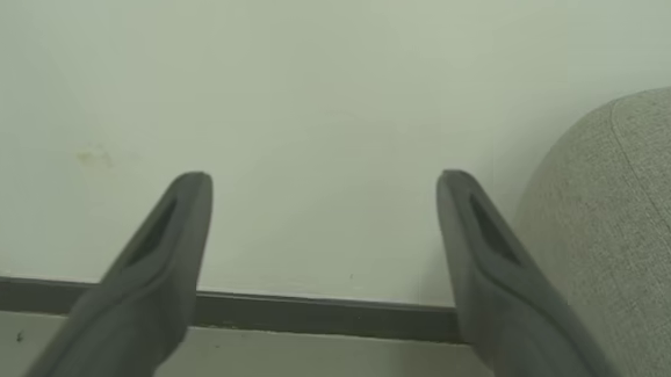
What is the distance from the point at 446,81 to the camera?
0.422m

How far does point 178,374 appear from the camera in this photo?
0.570 m

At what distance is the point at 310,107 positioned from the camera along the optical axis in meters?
0.450

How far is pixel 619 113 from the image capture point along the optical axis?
12.85 inches

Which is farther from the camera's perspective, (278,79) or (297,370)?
(297,370)

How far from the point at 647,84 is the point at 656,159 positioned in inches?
5.87

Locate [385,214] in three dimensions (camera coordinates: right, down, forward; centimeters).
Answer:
(4.5, 2.2, 50.2)

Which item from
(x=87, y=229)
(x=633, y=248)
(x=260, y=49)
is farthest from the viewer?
(x=87, y=229)

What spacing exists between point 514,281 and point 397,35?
348mm

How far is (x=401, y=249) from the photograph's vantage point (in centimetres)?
52.5

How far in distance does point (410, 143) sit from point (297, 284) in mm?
199

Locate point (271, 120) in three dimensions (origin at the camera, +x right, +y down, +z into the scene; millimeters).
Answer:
(-52, -56, 462)

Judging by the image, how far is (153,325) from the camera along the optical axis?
8.5cm

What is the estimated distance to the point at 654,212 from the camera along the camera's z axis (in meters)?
0.254

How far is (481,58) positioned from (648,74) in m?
0.117

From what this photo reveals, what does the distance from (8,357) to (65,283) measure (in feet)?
0.300

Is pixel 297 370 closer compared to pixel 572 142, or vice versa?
pixel 572 142

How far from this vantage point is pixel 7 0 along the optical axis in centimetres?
43.4

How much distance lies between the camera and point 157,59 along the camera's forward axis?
0.446m

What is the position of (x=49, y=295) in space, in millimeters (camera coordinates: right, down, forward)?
(-308, 115, 621)

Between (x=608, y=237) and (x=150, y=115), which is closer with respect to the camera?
(x=608, y=237)

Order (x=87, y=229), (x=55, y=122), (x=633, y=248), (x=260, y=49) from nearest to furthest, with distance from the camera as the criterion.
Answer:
(x=633, y=248) < (x=260, y=49) < (x=55, y=122) < (x=87, y=229)

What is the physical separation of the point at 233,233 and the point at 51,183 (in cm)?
17.6
